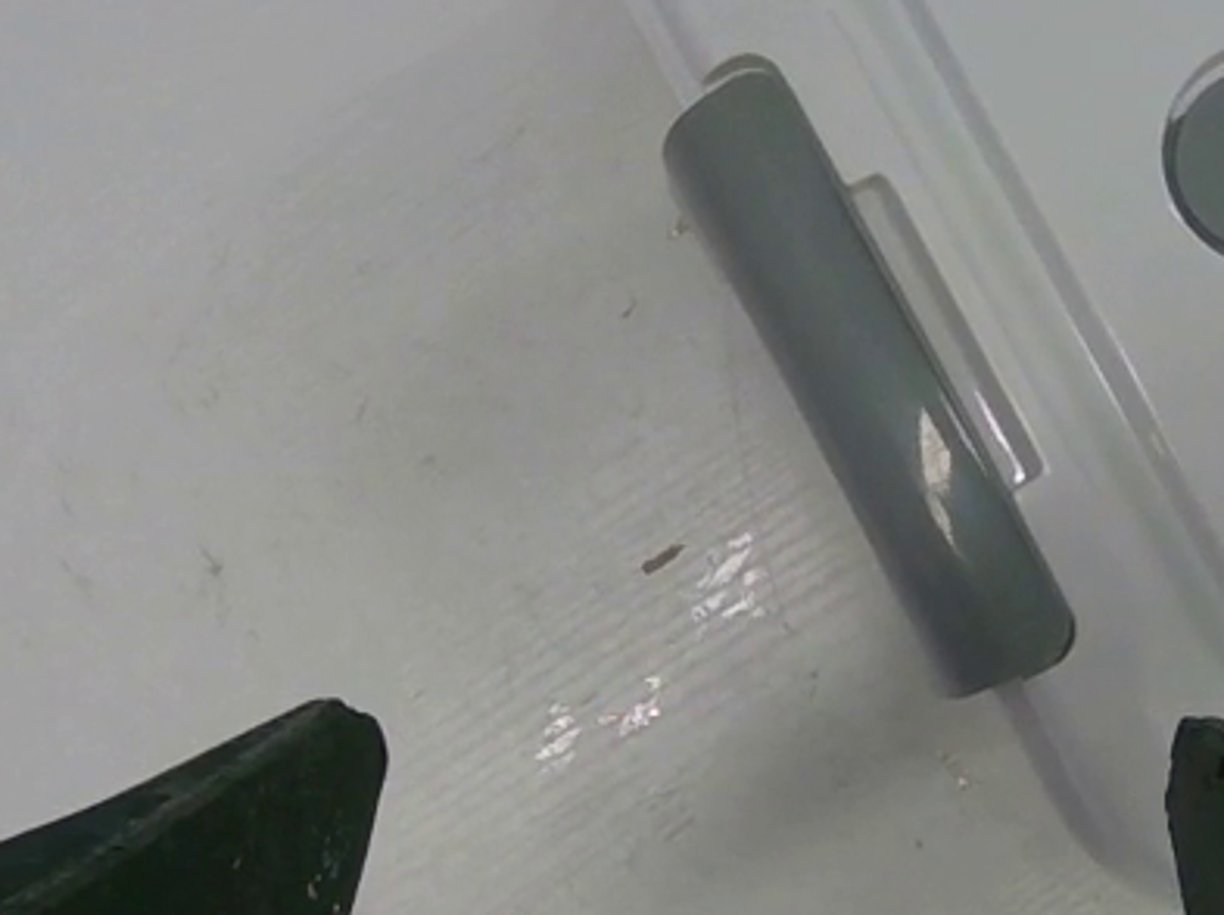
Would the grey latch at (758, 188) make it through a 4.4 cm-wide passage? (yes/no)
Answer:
yes
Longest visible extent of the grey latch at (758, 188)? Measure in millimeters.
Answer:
Probably 104 mm.
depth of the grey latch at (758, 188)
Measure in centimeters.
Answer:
The camera is 21.3 cm from the grey latch at (758, 188).
